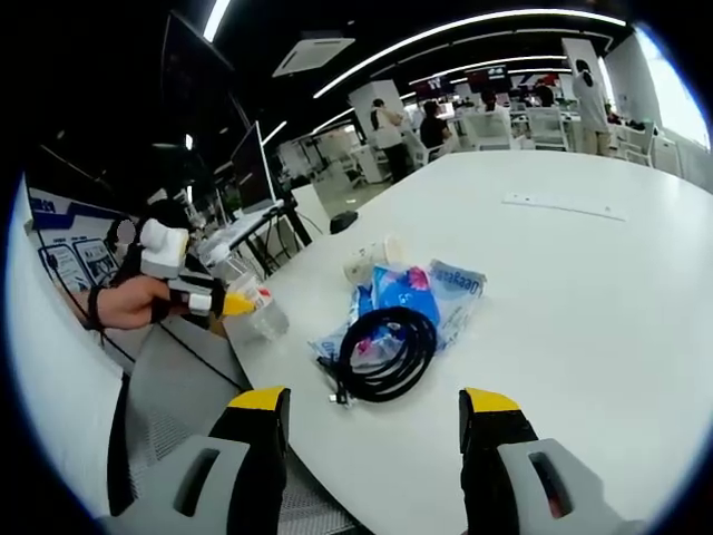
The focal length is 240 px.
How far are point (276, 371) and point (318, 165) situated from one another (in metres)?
4.926

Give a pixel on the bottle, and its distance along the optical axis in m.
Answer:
[265,318], 0.336 m

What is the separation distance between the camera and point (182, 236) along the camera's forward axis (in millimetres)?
240

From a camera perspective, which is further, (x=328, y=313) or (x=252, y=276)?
(x=328, y=313)

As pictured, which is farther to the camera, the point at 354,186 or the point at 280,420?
the point at 354,186

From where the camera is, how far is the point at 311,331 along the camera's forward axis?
34.7 cm

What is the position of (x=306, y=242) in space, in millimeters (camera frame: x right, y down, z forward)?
(-216, -132, 803)

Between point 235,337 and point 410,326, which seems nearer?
point 410,326

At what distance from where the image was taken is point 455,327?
0.789 ft

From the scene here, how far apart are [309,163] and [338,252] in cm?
467.8

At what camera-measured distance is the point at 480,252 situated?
0.341m

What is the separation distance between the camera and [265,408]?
83mm

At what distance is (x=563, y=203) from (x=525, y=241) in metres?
0.190

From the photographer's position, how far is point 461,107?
8.348ft

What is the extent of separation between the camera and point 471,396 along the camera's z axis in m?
0.093

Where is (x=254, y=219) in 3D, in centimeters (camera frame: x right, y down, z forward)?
(-30.3, -16.2, 56.1)

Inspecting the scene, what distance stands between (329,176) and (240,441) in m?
4.979

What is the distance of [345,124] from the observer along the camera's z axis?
418.0 centimetres
